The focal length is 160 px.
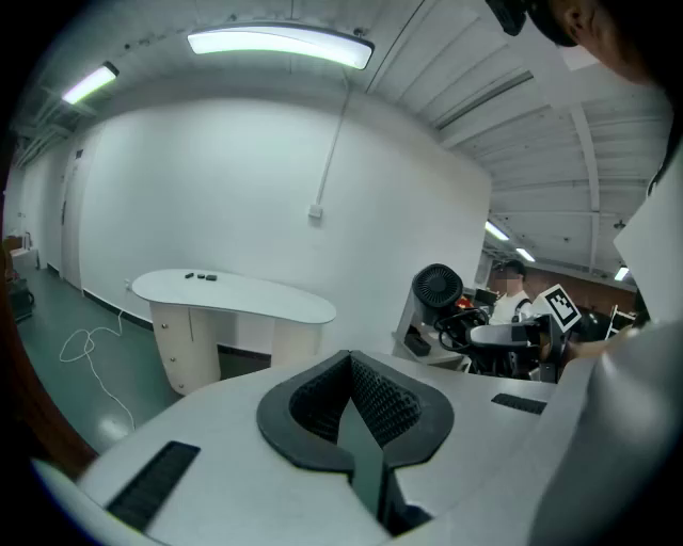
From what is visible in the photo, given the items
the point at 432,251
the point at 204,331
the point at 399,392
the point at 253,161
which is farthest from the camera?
the point at 432,251

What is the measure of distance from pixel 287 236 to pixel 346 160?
29.39 inches

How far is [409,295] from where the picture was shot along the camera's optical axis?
1.469 m

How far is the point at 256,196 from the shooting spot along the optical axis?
102.8 cm

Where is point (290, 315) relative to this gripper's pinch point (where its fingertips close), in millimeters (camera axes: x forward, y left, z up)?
(643, 264, -152)

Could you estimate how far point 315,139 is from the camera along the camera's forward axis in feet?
3.355

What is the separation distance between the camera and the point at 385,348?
154.8 cm

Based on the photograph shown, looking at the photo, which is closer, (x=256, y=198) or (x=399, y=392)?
(x=399, y=392)

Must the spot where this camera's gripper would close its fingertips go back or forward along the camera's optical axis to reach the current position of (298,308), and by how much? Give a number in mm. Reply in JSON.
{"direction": "forward", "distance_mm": 742}

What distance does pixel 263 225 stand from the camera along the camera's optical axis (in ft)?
3.553

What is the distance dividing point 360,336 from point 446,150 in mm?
2095

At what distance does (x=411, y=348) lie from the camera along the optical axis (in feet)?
4.070

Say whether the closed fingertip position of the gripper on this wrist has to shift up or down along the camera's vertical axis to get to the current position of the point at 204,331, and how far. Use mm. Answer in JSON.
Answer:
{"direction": "down", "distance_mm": 281}

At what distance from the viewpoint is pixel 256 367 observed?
1162 millimetres

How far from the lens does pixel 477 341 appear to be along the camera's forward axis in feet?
0.502

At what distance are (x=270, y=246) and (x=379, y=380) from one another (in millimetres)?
1215

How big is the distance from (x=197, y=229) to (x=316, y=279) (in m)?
1.021

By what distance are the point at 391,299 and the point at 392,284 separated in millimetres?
144

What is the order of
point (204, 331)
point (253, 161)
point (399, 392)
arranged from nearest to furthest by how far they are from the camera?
point (399, 392) < point (204, 331) < point (253, 161)

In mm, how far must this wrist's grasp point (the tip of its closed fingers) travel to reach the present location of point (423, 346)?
1371

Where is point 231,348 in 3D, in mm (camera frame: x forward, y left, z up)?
(1174, 986, -662)

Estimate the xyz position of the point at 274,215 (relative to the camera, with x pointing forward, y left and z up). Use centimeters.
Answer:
(108.8, 50.0, 41.9)

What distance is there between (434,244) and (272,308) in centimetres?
148.6

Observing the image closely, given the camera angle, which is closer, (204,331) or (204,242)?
(204,331)

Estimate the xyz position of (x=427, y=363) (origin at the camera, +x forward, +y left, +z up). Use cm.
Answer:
(114.7, -69.8, -74.9)

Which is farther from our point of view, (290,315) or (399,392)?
(290,315)

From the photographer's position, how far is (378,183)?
119.6 centimetres
